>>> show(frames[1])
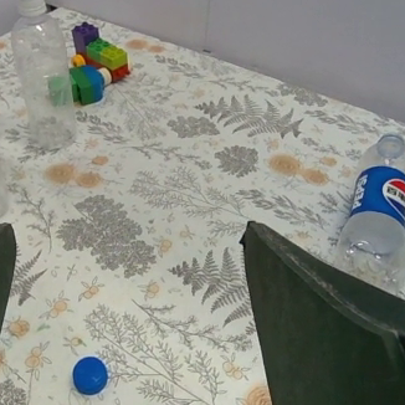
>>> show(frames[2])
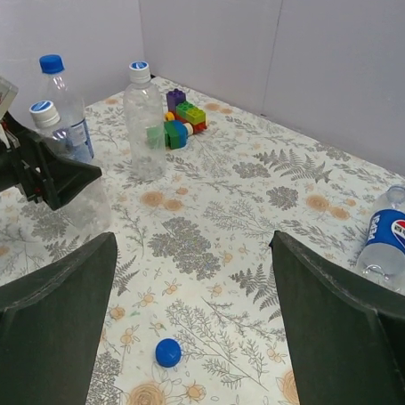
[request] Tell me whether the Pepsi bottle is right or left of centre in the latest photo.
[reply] right
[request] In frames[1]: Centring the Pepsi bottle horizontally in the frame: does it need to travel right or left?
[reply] left
